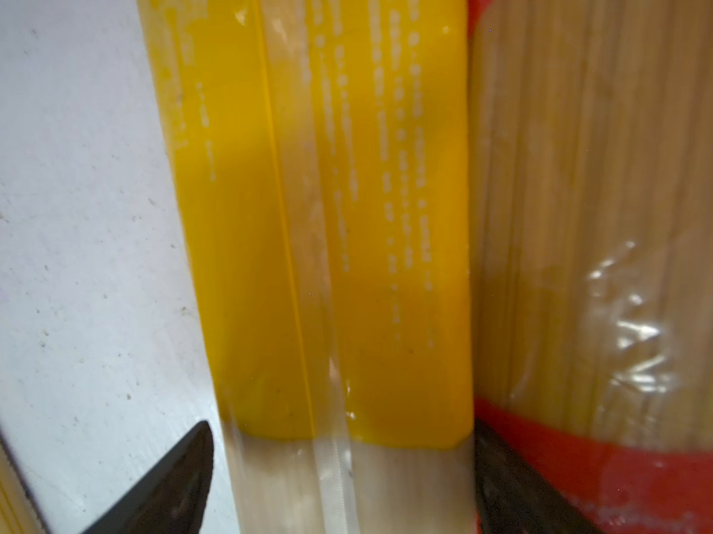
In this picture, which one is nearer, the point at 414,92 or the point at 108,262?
the point at 414,92

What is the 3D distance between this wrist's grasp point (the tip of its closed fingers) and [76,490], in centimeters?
14.8

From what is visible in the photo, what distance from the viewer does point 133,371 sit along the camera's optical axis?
0.120m

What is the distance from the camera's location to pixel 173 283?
0.360ft

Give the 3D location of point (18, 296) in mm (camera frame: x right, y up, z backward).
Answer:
(-145, -12, -117)

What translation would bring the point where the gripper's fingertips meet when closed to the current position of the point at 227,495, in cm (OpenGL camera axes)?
(-5.0, -4.6, -3.7)

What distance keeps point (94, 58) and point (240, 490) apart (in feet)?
0.466

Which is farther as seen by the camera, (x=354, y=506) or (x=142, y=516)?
(x=354, y=506)

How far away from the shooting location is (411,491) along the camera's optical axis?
3.17 inches

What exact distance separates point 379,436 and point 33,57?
16.2 cm

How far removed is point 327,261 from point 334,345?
0.020 metres

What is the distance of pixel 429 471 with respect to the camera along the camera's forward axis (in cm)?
7.9

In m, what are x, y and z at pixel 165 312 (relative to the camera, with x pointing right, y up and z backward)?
(-0.075, -0.017, -0.113)

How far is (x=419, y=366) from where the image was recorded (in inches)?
2.87

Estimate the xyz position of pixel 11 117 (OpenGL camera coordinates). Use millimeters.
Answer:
(-127, 52, -101)

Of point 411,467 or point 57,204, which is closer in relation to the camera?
point 411,467

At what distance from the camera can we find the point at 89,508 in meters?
0.141

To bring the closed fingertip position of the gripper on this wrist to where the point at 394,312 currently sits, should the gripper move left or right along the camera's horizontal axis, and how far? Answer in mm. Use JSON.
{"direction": "right", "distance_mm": 17}

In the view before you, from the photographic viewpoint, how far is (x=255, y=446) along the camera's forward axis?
0.282 feet

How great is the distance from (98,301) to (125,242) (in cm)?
2.9

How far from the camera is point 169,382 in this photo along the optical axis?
0.120 metres

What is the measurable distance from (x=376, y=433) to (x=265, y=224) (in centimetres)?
5.8

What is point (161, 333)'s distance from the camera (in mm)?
115

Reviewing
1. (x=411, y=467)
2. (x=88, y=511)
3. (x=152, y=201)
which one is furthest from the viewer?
(x=88, y=511)

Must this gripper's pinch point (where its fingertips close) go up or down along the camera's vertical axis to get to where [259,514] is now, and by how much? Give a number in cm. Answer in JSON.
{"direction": "down", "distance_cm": 2.2}

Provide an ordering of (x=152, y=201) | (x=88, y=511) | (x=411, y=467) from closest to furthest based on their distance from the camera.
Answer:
1. (x=411, y=467)
2. (x=152, y=201)
3. (x=88, y=511)

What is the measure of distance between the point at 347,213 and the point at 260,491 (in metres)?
0.083
